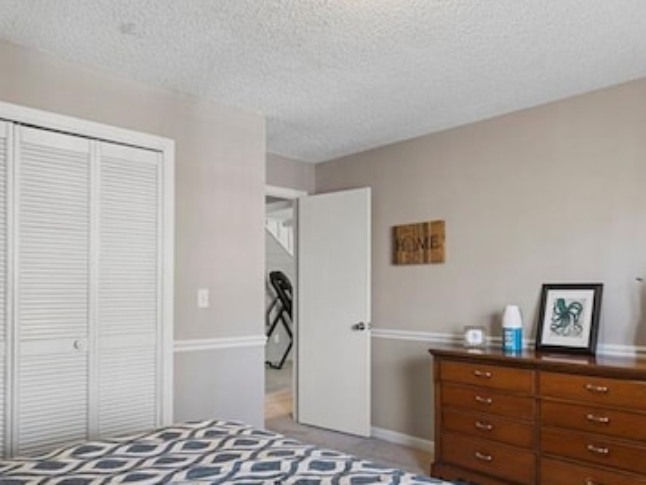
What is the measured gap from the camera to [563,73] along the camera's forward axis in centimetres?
297

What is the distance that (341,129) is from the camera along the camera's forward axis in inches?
156

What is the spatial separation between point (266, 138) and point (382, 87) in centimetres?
126

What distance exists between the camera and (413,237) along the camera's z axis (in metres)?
4.10

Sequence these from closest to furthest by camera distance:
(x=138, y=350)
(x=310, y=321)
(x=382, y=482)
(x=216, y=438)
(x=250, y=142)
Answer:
(x=382, y=482)
(x=216, y=438)
(x=138, y=350)
(x=250, y=142)
(x=310, y=321)

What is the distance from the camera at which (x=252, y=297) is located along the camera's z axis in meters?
3.56

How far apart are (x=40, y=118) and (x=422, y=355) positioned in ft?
9.43

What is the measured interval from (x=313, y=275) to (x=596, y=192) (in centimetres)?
231

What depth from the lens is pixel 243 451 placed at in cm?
177

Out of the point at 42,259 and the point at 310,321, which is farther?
the point at 310,321

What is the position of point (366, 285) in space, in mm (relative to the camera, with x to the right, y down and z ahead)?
(350, 351, 4302)

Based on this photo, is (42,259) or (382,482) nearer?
(382,482)

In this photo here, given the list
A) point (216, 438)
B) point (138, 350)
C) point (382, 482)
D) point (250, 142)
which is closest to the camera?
point (382, 482)

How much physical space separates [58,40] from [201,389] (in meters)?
2.01

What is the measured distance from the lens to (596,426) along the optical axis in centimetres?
255

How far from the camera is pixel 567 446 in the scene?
265 centimetres

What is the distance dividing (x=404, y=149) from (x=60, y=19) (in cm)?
251

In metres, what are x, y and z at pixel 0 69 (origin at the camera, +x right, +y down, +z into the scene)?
(-1.52, -0.80, 2.65)

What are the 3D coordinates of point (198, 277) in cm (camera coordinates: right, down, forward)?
(-77, 23, 332)

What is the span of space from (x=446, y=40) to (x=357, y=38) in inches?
16.3

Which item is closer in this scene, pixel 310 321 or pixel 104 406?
pixel 104 406

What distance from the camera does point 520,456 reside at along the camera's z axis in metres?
2.82

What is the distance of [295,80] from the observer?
3.11 metres
